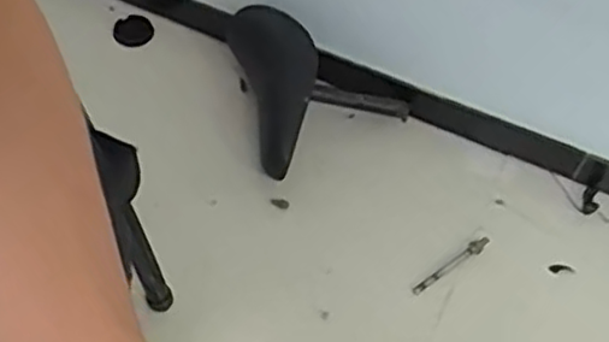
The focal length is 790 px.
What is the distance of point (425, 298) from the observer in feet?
2.869

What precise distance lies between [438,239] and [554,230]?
13.5 cm

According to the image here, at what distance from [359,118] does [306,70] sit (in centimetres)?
11.1

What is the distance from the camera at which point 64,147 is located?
0.255 metres

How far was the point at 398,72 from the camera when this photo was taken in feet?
3.161

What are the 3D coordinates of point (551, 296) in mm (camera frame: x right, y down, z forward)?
(271, 138, 896)

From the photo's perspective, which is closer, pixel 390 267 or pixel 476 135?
pixel 390 267

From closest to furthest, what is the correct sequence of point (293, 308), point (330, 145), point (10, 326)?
point (10, 326) → point (293, 308) → point (330, 145)

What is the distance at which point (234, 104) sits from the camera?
1.010 m

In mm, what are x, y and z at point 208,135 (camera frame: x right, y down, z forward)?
(-120, -45, 982)

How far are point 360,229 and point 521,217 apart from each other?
0.191m

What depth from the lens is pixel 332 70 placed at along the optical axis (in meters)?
1.009

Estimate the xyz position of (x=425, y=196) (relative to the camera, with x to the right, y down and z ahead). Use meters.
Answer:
(0.143, 0.031, 0.955)

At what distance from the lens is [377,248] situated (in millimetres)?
903

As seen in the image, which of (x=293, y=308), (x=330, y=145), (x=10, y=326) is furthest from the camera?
(x=330, y=145)

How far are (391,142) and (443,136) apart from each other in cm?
6.7

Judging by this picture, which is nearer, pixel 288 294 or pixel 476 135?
pixel 288 294

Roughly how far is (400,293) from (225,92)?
344mm

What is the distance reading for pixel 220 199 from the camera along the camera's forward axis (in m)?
0.928

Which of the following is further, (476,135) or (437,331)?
(476,135)

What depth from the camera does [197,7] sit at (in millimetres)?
1042

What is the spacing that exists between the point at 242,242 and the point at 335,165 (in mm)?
154

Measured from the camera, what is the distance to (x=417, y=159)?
0.989 m
